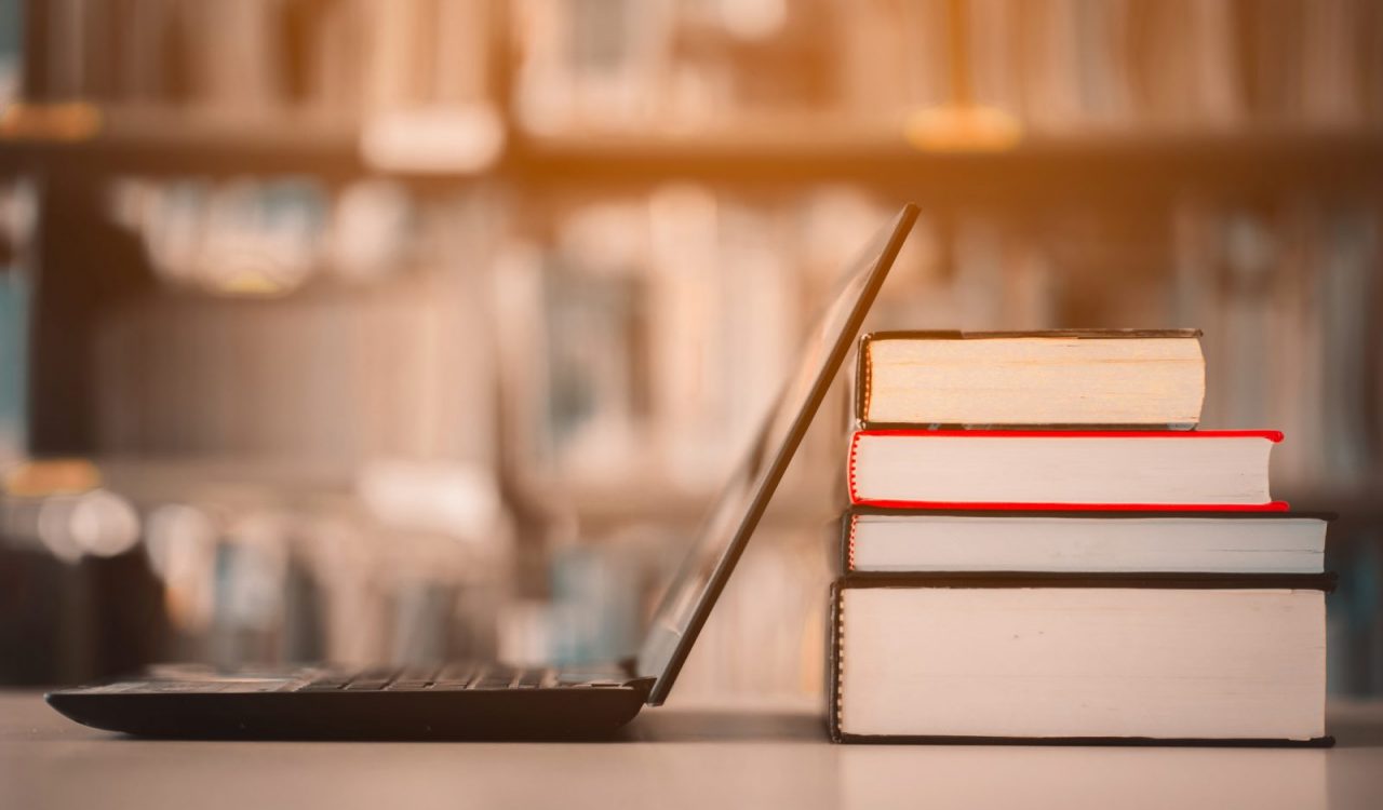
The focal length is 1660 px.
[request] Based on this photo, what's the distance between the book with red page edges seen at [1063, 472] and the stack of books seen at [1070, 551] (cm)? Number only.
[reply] 3.0
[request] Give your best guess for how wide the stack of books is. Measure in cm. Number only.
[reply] 19.1
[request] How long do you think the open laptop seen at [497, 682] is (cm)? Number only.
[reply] 36.8
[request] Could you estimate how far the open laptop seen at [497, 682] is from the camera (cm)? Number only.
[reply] 66.8
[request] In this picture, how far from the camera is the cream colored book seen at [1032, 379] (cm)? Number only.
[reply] 64.3
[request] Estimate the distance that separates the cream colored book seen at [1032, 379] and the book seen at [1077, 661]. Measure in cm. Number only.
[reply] 10.9
